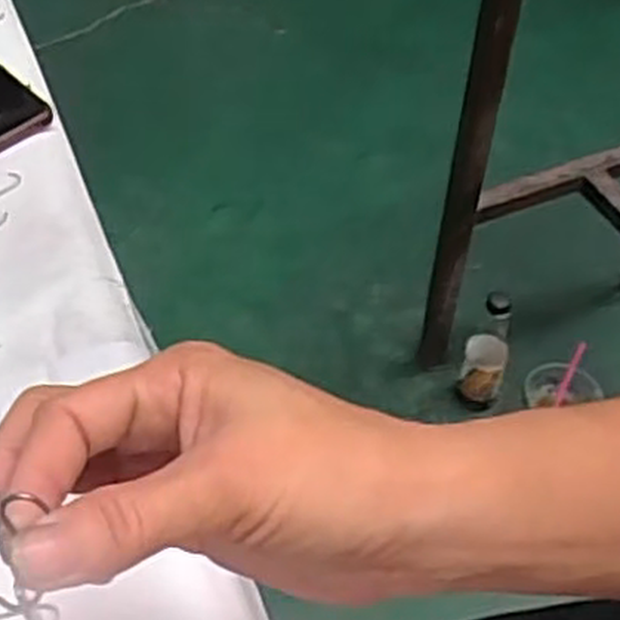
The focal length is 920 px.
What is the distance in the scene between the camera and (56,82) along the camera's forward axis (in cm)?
182.4

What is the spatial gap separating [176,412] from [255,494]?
37mm

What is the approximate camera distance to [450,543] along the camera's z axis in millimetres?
259

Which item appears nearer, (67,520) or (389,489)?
(67,520)

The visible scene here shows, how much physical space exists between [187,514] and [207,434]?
24 millimetres

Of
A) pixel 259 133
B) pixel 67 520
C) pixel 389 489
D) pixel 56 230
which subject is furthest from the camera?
pixel 259 133

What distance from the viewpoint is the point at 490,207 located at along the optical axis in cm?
118.1

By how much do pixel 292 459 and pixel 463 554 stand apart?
0.06m

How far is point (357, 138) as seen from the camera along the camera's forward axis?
194.3 cm

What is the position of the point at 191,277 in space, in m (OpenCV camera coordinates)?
(-0.205, -0.056, 1.568)

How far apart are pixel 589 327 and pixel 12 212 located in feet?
3.75

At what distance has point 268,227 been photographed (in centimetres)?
161.9

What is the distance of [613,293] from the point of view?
151.5 cm

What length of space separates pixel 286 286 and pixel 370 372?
9.84 inches

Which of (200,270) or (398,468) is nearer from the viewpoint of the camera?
(398,468)

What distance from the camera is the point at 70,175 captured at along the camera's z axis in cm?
56.6

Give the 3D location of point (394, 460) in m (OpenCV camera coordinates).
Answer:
(0.021, 0.039, 0.249)

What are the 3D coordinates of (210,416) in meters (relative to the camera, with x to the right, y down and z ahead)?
(-0.027, 0.028, 0.247)

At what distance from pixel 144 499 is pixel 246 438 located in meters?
0.03

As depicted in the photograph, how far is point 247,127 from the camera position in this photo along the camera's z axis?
6.283ft

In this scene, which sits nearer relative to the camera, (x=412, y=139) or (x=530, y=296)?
(x=530, y=296)

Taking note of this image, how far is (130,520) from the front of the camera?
0.22 m

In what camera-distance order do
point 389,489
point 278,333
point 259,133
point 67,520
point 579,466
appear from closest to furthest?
point 67,520, point 389,489, point 579,466, point 278,333, point 259,133
